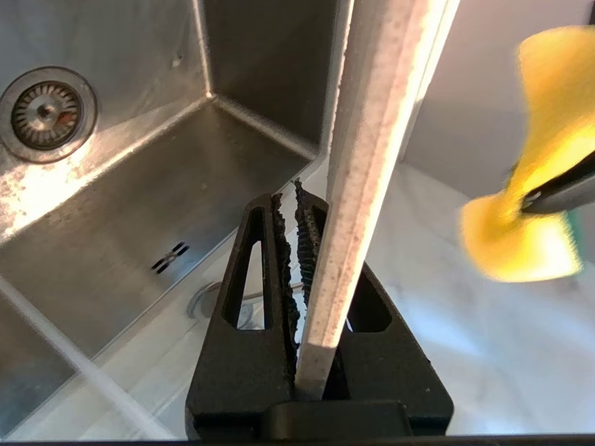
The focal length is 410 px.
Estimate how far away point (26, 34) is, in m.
0.40
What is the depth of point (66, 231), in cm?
50.1
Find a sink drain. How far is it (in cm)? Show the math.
Position in the image: (46, 104)
Opposite edges: (10, 150), (83, 78)
Apparent size = sqrt((83 - 10)^2 + (150 - 78)^2) = 103 px
True size ≈ 11.6 cm
Distance from the camera = focal length * true size / apparent size = 410 * 11.6 / 103 = 46.2 cm
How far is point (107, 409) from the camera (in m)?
0.45
